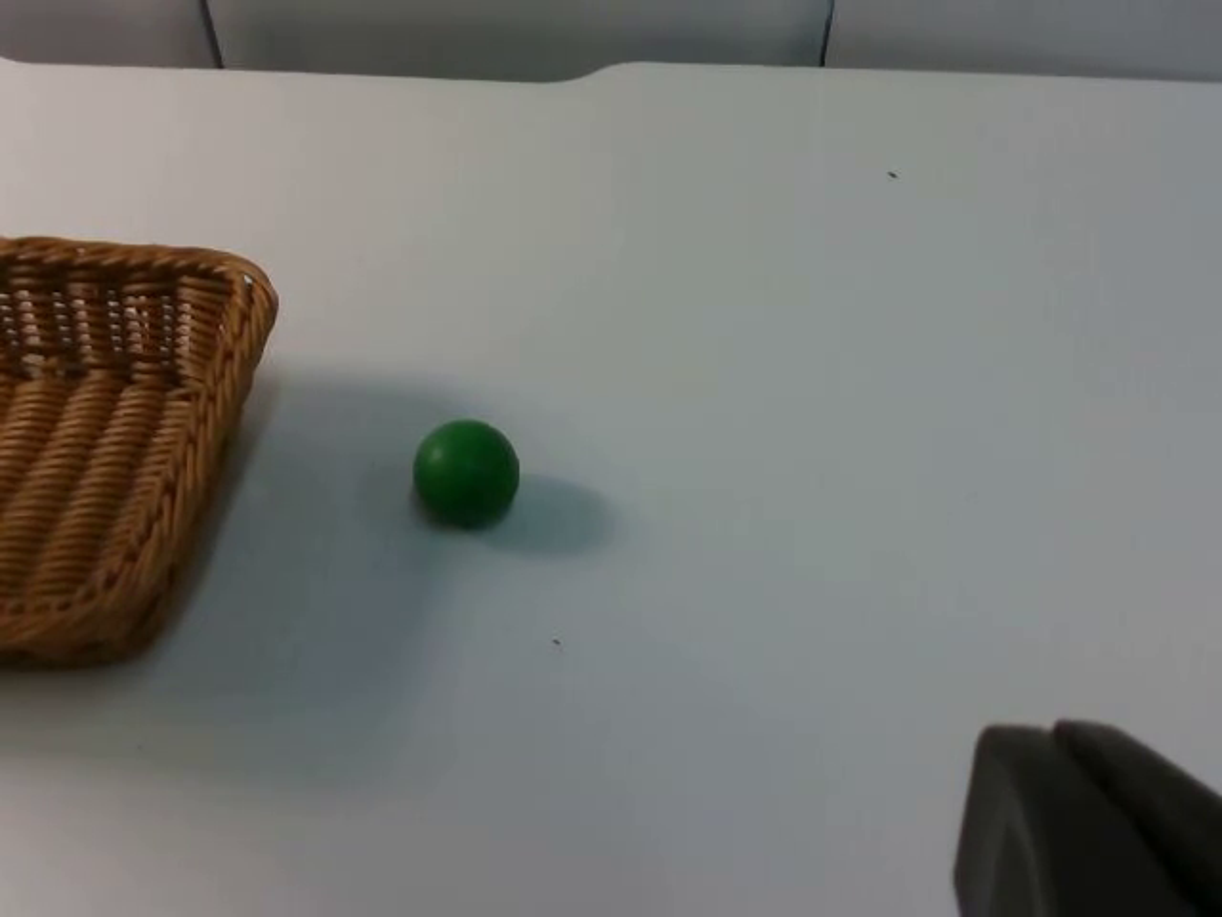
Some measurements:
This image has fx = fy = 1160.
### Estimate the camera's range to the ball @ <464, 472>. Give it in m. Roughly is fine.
0.47 meters

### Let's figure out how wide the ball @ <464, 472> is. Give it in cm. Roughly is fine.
4 centimeters

